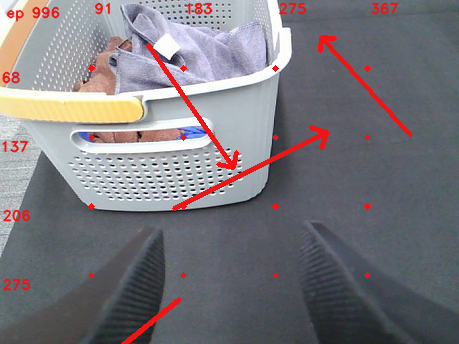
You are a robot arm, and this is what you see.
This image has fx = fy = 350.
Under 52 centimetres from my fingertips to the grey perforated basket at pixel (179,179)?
yes
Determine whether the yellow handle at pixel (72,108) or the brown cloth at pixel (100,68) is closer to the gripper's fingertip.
the yellow handle
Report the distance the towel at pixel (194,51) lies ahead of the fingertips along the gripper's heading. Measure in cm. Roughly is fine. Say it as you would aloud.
thirty-nine centimetres
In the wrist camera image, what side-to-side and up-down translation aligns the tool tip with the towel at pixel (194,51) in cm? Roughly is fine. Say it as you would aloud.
four centimetres left, four centimetres up
